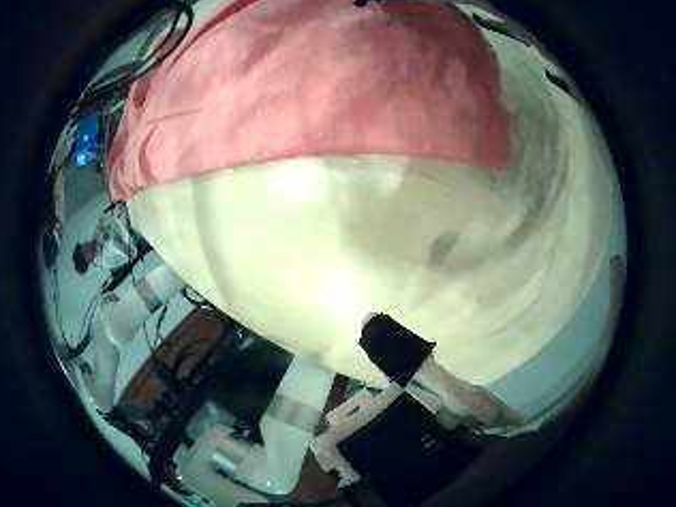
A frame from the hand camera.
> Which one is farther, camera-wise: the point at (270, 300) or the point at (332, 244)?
The point at (270, 300).
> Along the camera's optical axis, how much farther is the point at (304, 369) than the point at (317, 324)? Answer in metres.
Approximately 0.073 meters.
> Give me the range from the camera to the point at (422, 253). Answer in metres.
Approximately 0.105 meters.
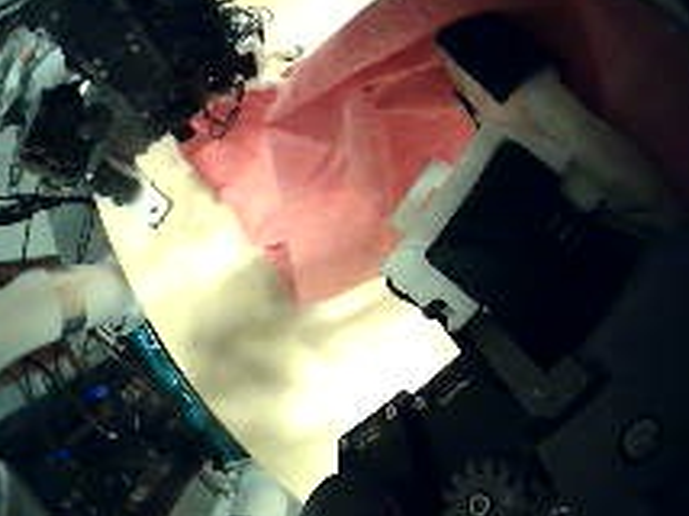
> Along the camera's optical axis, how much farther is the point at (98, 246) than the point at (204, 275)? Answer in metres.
Approximately 0.066 meters.
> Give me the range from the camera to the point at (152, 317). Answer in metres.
Approximately 0.285 meters.
